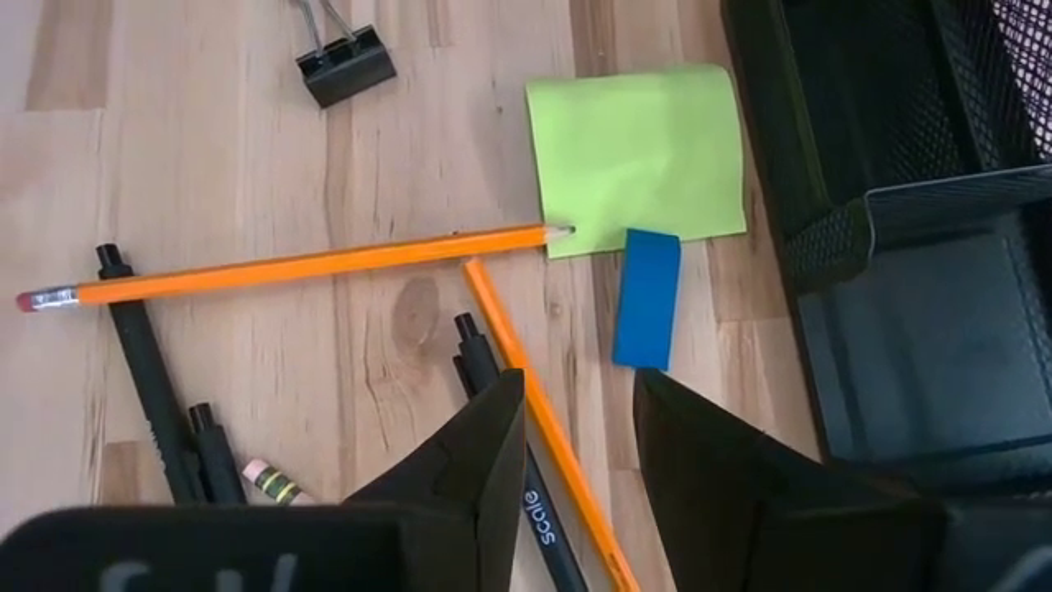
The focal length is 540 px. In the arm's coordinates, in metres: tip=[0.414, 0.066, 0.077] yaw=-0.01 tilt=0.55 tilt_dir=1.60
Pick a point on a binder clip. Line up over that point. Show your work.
Binder clip: pixel (346, 66)
Going straight down, the gripper lands at: (572, 395)
Error right in the picture ≈ -0.082 m
Error up in the picture ≈ 0.119 m
Picture right, in the arm's axes = (cos(yaw), sin(yaw)) = (cos(-0.01), sin(-0.01)) = (1.000, -0.010)
Picture up, in the arm's axes = (-sin(yaw), cos(yaw)) = (0.010, 1.000)
Move = error right × picture right + error up × picture up = -0.082 × (1.000, -0.010) + 0.119 × (0.010, 1.000) = (-0.081, 0.120) m
Goal = tip + move = (0.414, 0.066) + (-0.081, 0.120) = (0.333, 0.186) m
Distance to move = √((-0.081)² + 0.120²) = 0.145 m
Lined up already (within 0.02 m)? 0.145 ≥ 0.02, so no
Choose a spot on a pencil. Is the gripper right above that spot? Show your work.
Pencil: pixel (510, 346)
Going straight down, the gripper lands at: (572, 395)
Error right in the picture ≈ -0.021 m
Error up in the picture ≈ 0.018 m
Picture right, in the arm's axes = (cos(yaw), sin(yaw)) = (cos(-0.01), sin(-0.01)) = (1.000, -0.010)
Picture up, in the arm's axes = (-sin(yaw), cos(yaw)) = (0.010, 1.000)
Move = error right × picture right + error up × picture up = -0.021 × (1.000, -0.010) + 0.018 × (0.010, 1.000) = (-0.021, 0.018) m
Goal = tip + move = (0.414, 0.066) + (-0.021, 0.018) = (0.393, 0.084) m
Distance to move = √((-0.021)² + 0.018²) = 0.028 m
Lined up (within 0.02 m)? 0.028 ≥ 0.02, so no
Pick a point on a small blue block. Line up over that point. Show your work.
Small blue block: pixel (648, 273)
Going straight down, the gripper lands at: (572, 395)
Error right in the picture ≈ 0.028 m
Error up in the picture ≈ 0.043 m
Picture right, in the arm's axes = (cos(yaw), sin(yaw)) = (cos(-0.01), sin(-0.01)) = (1.000, -0.010)
Picture up, in the arm's axes = (-sin(yaw), cos(yaw)) = (0.010, 1.000)
Move = error right × picture right + error up × picture up = 0.028 × (1.000, -0.010) + 0.043 × (0.010, 1.000) = (0.028, 0.043) m
Goal = tip + move = (0.414, 0.066) + (0.028, 0.043) = (0.442, 0.109) m
Distance to move = √(0.028² + 0.043²) = 0.051 m
Lined up already (within 0.02 m)? 0.051 ≥ 0.02, so no
